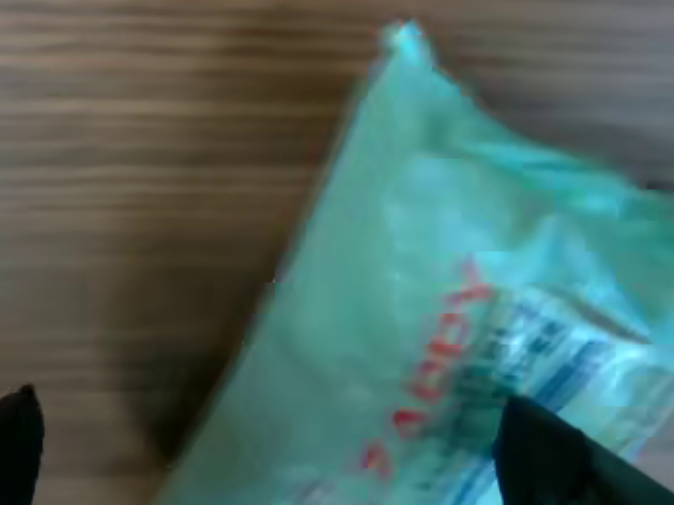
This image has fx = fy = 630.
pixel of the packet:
[469, 335]
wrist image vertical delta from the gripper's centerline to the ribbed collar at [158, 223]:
not in frame
